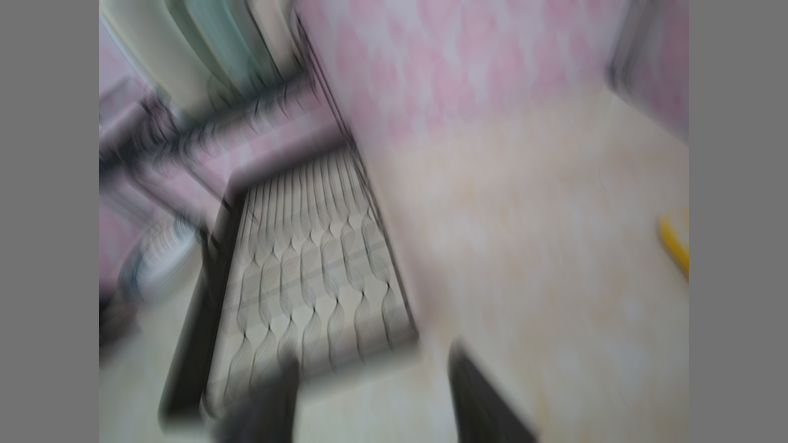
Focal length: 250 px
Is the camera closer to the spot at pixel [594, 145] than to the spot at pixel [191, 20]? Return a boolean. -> False
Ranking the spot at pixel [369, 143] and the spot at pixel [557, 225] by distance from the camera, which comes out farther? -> Checking the spot at pixel [369, 143] against the spot at pixel [557, 225], the farther from the camera turns out to be the spot at pixel [369, 143].
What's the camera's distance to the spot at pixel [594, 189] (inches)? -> The z-distance from the camera to the spot at pixel [594, 189] is 13.9 in.
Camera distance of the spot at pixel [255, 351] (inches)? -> The spot at pixel [255, 351] lies at roughly 12.4 in from the camera.
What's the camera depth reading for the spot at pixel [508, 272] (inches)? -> The distance from the camera to the spot at pixel [508, 272] is 12.3 in.
